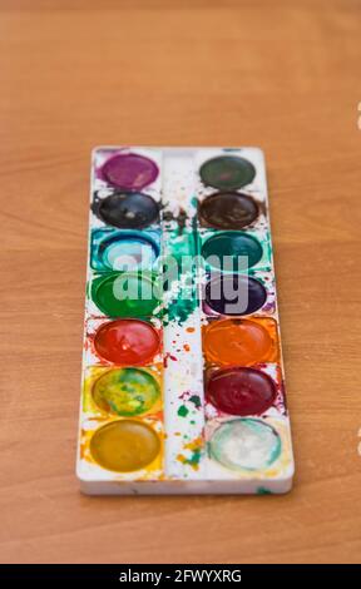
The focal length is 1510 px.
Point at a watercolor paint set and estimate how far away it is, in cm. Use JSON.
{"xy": [182, 327], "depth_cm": 57.0}
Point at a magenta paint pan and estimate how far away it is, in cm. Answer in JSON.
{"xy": [128, 171], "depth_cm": 62.5}
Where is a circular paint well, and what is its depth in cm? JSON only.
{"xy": [245, 445], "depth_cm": 53.4}
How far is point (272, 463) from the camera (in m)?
0.531
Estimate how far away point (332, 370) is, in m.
0.569
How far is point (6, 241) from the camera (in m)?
0.610
